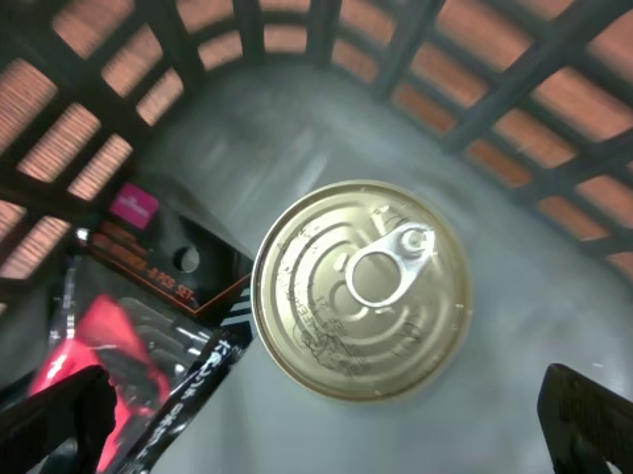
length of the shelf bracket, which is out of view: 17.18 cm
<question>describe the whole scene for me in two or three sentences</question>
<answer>a round gold-coloured can with a silver pull tab sits on a smooth grey surface, surrounded by a dark slatted wall. to its left is a black package with a clear part showing something pinkish-red inside. black gripper tips poke in at the lower left and right edges.</answer>
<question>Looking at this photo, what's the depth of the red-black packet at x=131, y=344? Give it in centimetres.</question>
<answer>16.3</answer>
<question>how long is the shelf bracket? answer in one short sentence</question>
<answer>the shelf bracket is 17.18 cm long.</answer>
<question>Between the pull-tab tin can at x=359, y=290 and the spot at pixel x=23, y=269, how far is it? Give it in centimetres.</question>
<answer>12.4</answer>
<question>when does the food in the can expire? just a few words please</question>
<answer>can't tell from the photo</answer>
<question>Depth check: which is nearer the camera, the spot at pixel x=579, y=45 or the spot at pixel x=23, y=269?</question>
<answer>spot at pixel x=579, y=45</answer>
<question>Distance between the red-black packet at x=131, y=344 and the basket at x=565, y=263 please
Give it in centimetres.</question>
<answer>17.8</answer>
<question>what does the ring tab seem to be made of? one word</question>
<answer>metal</answer>
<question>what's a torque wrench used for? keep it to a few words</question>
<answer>tightening bolts to a set torque</answer>
